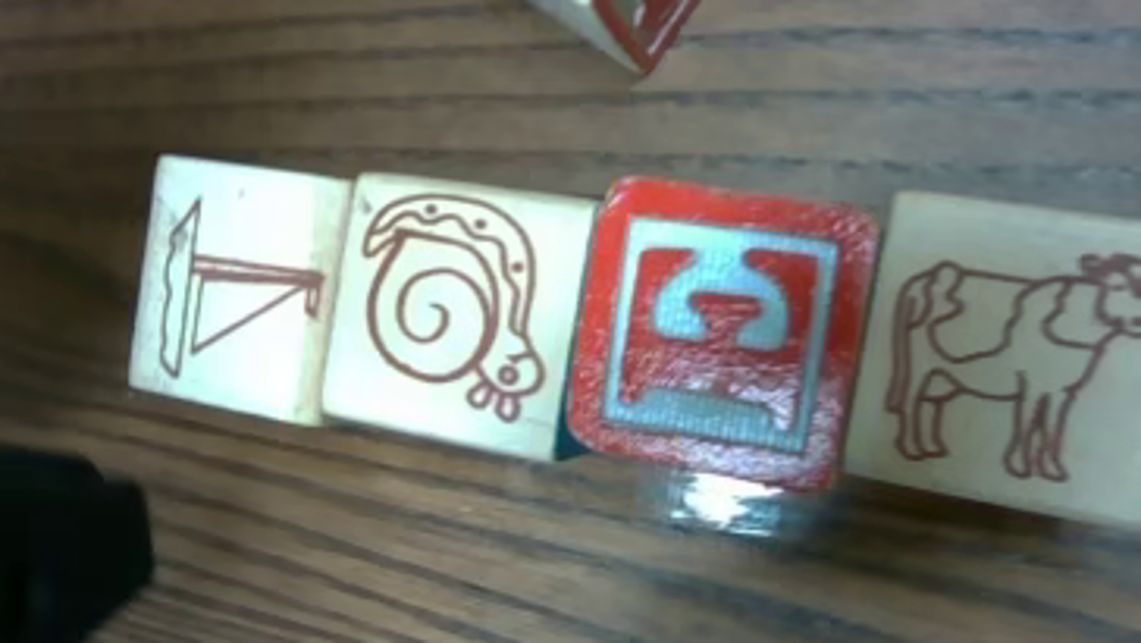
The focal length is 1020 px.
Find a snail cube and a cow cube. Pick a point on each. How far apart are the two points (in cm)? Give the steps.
Snail cube: pixel (465, 255), depth ≈ 11.6 cm
Cow cube: pixel (1042, 302), depth ≈ 9.9 cm
Gap in the image plane ≈ 5.8 cm
Depth gap = 11.6 - 9.9 = 1.7 cm
Straight-line distance = sqrt(gap in the image plane^2 + depth gap^2) = sqrt(5.8^2 + 1.7^2) = 6.0 cm
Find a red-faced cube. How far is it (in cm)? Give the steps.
Location: (728, 274)
Opposite edges: (585, 304), (856, 354)
Apparent span = sqrt((856 - 585)^2 + (354 - 304)^2) = 276 px
True span ≈ 2.9 cm
Depth = focal length * true span / apparent span = 1020 * 2.9 / 276 = 10.7 cm
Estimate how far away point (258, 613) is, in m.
0.16
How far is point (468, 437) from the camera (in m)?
0.12
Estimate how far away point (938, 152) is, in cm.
12.9
